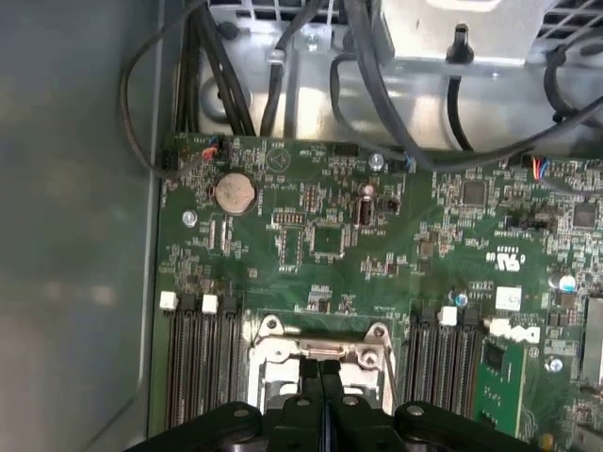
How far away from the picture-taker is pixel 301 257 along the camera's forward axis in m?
0.194

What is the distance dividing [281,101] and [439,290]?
13.3 cm

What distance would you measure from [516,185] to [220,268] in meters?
0.160

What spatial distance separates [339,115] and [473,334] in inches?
5.22

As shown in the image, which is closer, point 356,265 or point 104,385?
point 104,385

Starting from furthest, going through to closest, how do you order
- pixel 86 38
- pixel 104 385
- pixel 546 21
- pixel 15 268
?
pixel 546 21
pixel 104 385
pixel 86 38
pixel 15 268

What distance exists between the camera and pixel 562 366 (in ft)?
0.636

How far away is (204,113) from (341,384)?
159 millimetres

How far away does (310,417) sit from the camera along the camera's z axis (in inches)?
3.93

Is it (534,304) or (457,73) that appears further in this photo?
(534,304)

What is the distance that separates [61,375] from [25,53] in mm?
101

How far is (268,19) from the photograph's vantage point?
0.636 feet

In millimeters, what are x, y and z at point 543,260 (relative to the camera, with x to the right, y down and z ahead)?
(127, 16, 192)

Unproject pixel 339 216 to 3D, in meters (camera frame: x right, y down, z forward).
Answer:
(0.021, -0.007, 0.194)

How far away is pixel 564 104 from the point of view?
0.582 feet

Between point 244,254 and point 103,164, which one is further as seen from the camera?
point 244,254

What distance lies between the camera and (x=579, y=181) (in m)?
0.191

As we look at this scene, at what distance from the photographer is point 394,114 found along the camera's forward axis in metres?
0.139

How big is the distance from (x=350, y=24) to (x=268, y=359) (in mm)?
153

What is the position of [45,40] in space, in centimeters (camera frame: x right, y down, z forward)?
(-7.4, -5.5, 10.8)

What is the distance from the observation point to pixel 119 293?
164 mm

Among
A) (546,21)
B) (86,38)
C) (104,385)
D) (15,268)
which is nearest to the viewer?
(15,268)

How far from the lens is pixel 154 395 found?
196mm
